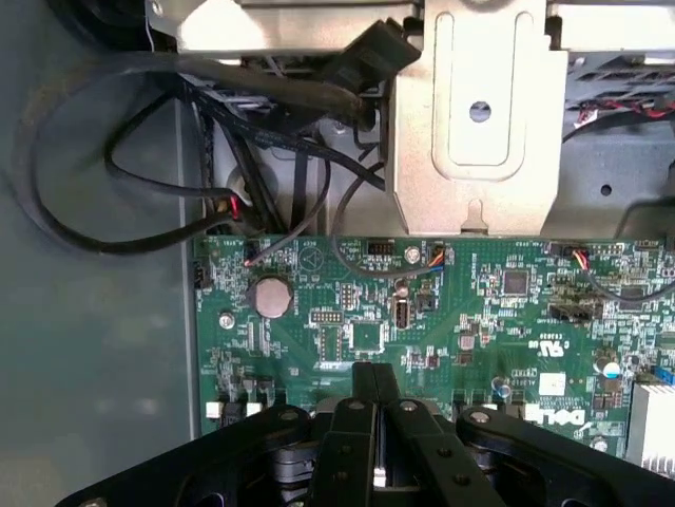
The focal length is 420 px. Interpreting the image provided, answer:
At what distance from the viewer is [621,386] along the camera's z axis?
210mm

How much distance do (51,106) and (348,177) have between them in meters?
0.14

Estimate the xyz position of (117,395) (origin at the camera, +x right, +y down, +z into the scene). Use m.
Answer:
(-0.079, 0.049, 0.148)

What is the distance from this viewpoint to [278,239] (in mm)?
208

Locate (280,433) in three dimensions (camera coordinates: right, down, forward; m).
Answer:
(-0.013, 0.041, 0.096)

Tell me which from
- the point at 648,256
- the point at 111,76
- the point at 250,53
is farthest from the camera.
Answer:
the point at 648,256

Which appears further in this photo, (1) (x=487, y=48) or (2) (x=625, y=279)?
(2) (x=625, y=279)

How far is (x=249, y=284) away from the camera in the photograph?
211 mm

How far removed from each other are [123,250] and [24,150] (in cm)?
4.2

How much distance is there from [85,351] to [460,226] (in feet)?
0.40

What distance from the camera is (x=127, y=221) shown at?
5.99 inches

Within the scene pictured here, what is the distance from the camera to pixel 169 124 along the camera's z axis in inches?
7.29

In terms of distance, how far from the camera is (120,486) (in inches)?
2.97

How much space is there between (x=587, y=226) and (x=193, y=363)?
0.711 ft

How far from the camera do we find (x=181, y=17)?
0.12 metres

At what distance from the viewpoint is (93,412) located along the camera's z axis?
13.4 centimetres

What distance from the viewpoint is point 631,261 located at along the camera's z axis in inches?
7.93

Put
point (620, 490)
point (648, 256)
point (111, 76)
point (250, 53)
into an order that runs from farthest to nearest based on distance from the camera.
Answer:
point (648, 256) > point (250, 53) > point (111, 76) > point (620, 490)

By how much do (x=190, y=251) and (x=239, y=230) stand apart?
0.088 ft

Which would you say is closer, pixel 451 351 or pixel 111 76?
pixel 111 76

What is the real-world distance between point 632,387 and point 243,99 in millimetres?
235

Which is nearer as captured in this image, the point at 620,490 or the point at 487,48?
the point at 620,490

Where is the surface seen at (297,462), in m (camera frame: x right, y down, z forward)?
(-0.009, 0.048, 0.098)
